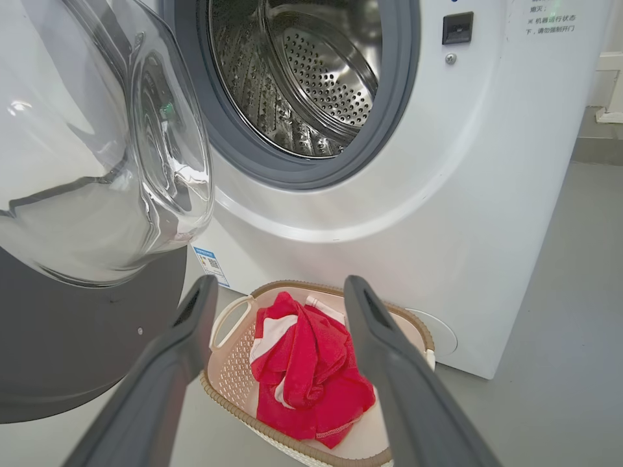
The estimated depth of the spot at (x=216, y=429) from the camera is 48cm.
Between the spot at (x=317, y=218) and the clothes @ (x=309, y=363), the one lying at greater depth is the spot at (x=317, y=218).
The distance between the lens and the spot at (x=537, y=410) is 45cm.
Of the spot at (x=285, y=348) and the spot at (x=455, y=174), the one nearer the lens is the spot at (x=455, y=174).
